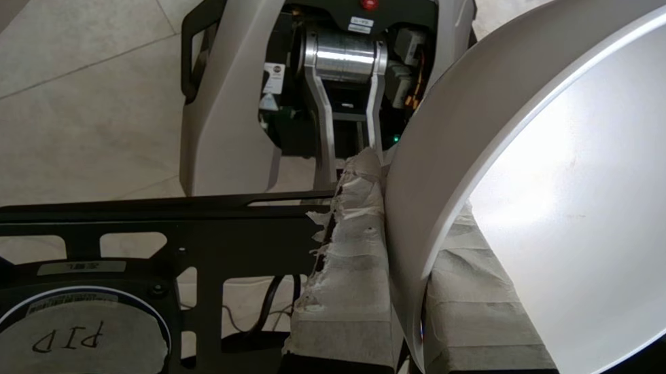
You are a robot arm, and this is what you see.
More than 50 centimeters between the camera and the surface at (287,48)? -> yep
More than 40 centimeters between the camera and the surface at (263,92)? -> yep
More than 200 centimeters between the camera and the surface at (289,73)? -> nope
